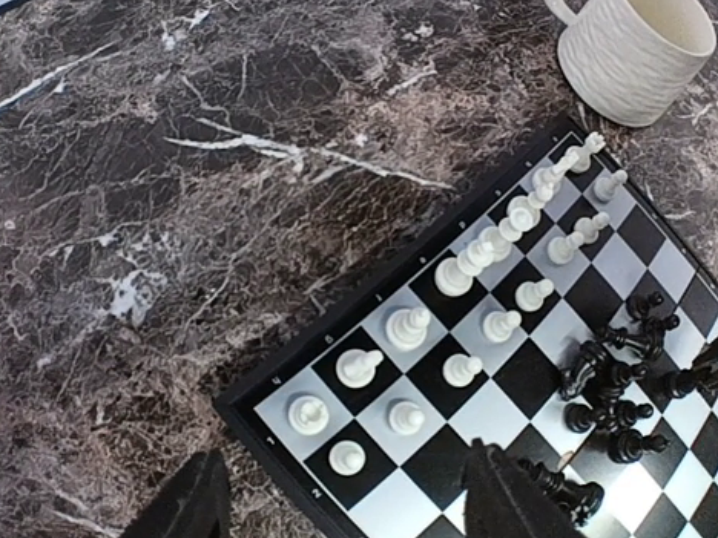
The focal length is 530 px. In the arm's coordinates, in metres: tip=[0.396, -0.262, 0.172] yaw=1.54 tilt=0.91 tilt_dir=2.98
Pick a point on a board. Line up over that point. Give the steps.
Board: pixel (677, 503)
Where the gripper would land: (295, 460)
Offset right in the image ≈ 0.215 m
Offset up in the image ≈ -0.050 m
Image right, in the arm's axes = (cos(yaw), sin(yaw)) = (cos(1.54), sin(1.54)) = (0.031, 1.000)
Image up, in the arm's axes = (-sin(yaw), cos(yaw)) = (-1.000, 0.031)
Move = offset right · image right + offset up · image up = 0.215 · (0.031, 1.000) + (-0.050) · (-1.000, 0.031) = (0.057, 0.213) m
Goal = tip + move = (0.396, -0.262) + (0.057, 0.213) = (0.453, -0.049) m
Length of the move = √(0.057² + 0.213²) = 0.220 m
Lined up before moving (within 0.02 m)? 0.220 ≥ 0.02, so no
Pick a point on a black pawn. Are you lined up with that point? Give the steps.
Black pawn: pixel (640, 307)
Where the gripper would land: (295, 460)
Offset right in the image ≈ 0.195 m
Offset up in the image ≈ 0.068 m
Image right, in the arm's axes = (cos(yaw), sin(yaw)) = (cos(1.54), sin(1.54)) = (0.031, 1.000)
Image up, in the arm's axes = (-sin(yaw), cos(yaw)) = (-1.000, 0.031)
Move = offset right · image right + offset up · image up = 0.195 · (0.031, 1.000) + 0.068 · (-1.000, 0.031) = (-0.062, 0.197) m
Goal = tip + move = (0.396, -0.262) + (-0.062, 0.197) = (0.334, -0.065) m
Length of the move = √((-0.062)² + 0.197²) = 0.207 m
Lined up (within 0.02 m)? 0.207 ≥ 0.02, so no
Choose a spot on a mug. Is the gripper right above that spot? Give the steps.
Mug: pixel (640, 40)
Where the gripper would land: (295, 460)
Offset right in the image ≈ 0.208 m
Offset up in the image ≈ 0.226 m
Image right, in the arm's axes = (cos(yaw), sin(yaw)) = (cos(1.54), sin(1.54)) = (0.031, 1.000)
Image up, in the arm's axes = (-sin(yaw), cos(yaw)) = (-1.000, 0.031)
Move = offset right · image right + offset up · image up = 0.208 · (0.031, 1.000) + 0.226 · (-1.000, 0.031) = (-0.220, 0.215) m
Goal = tip + move = (0.396, -0.262) + (-0.220, 0.215) = (0.176, -0.047) m
Length of the move = √((-0.220)² + 0.215²) = 0.308 m
Lined up (within 0.02 m)? 0.308 ≥ 0.02, so no
